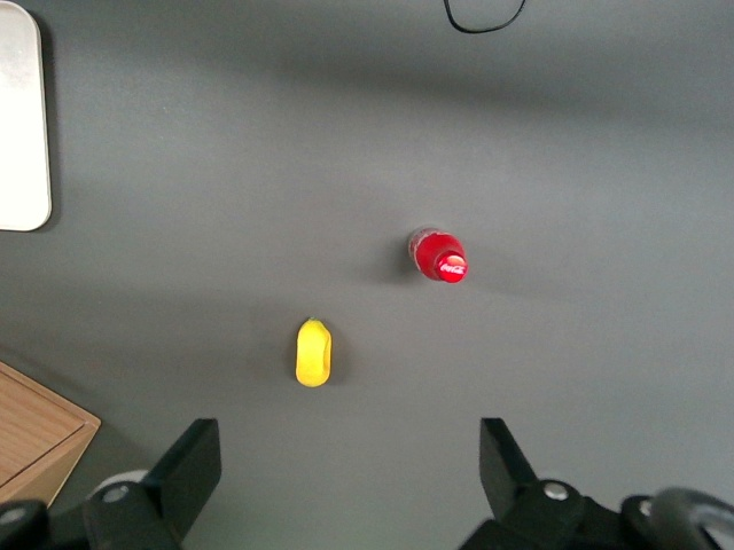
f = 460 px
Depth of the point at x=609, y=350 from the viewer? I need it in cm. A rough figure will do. Approx. 64 cm
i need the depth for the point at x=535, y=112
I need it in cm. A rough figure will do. Approx. 57 cm
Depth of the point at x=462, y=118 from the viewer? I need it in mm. Approx. 569 mm
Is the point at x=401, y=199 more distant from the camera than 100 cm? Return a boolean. False
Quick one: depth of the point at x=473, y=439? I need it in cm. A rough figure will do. Approx. 69 cm
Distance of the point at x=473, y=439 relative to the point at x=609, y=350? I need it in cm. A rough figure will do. Approx. 24 cm
